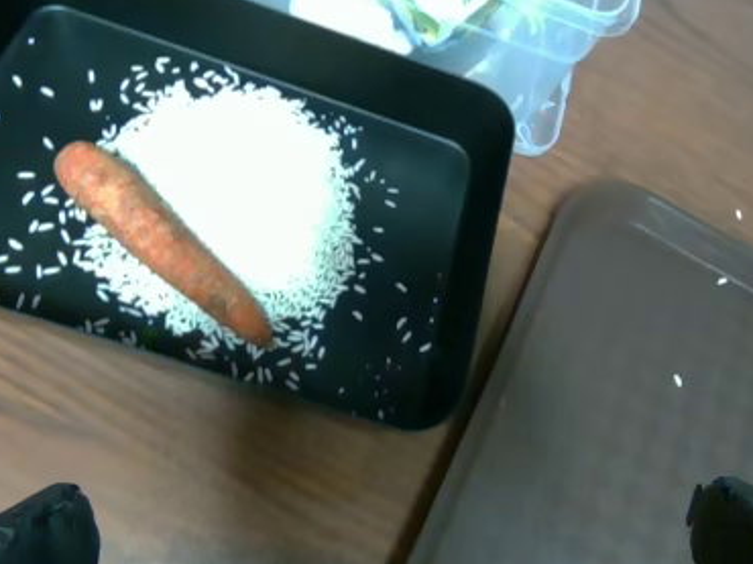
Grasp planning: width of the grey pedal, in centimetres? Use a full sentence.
I can't spot any grey pedal.

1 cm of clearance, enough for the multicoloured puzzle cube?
This photo doesn't show any multicoloured puzzle cube.

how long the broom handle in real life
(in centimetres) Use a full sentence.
This photo doesn't show any broom handle.

